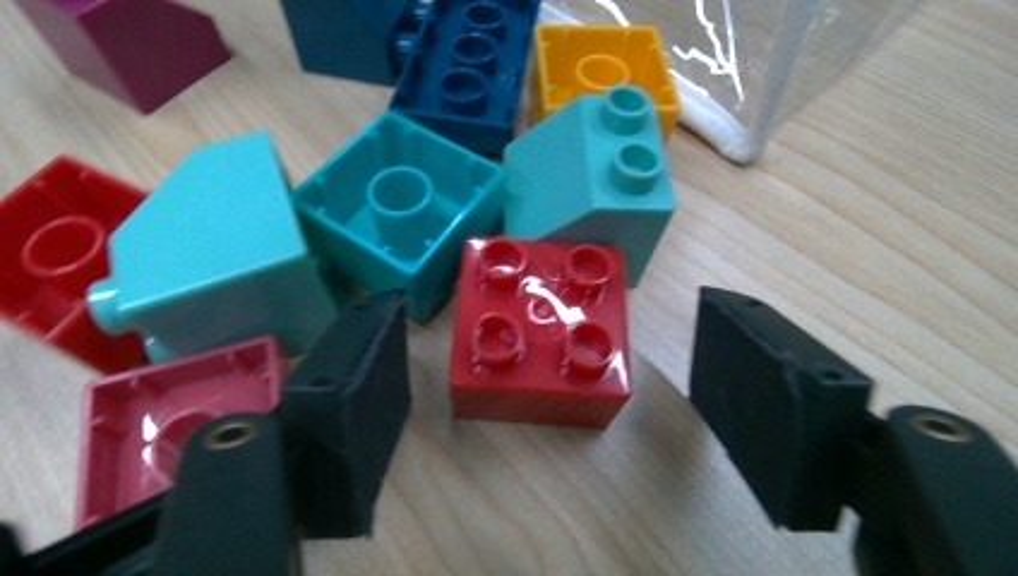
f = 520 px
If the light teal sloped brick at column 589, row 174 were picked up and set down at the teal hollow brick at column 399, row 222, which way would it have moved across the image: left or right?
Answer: left
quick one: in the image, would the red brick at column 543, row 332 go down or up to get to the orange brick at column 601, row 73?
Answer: up
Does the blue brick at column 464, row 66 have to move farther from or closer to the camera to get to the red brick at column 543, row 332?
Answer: closer
